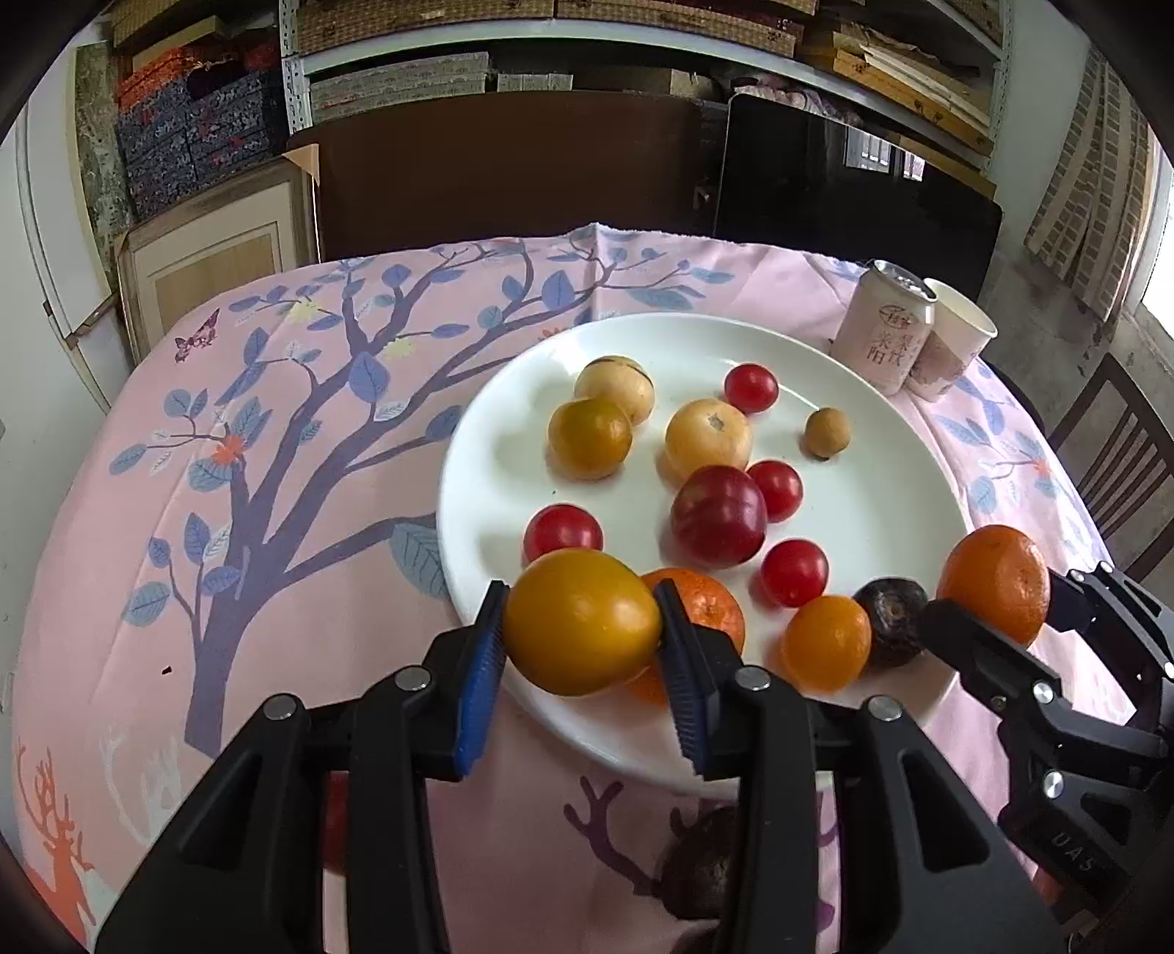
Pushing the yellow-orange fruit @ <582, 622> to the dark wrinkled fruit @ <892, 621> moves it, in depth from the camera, farther
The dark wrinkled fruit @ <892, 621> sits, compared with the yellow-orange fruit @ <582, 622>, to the right in the photo.
